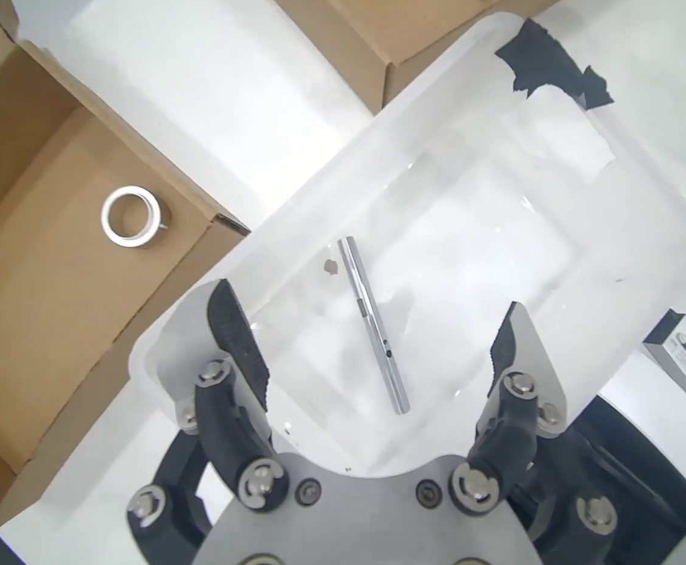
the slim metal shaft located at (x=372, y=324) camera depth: 0.24 metres.
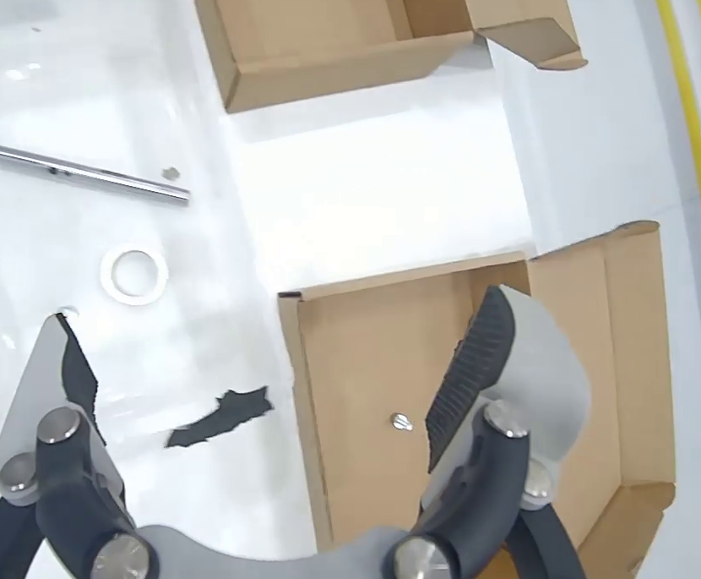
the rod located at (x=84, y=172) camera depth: 0.28 metres.
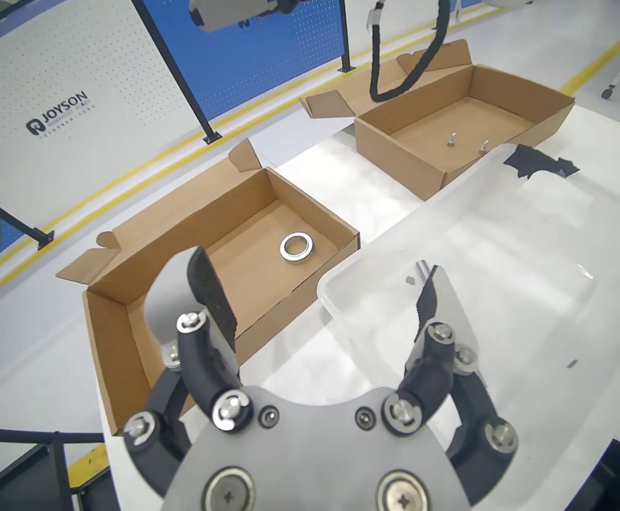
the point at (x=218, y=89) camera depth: 1.58 metres.
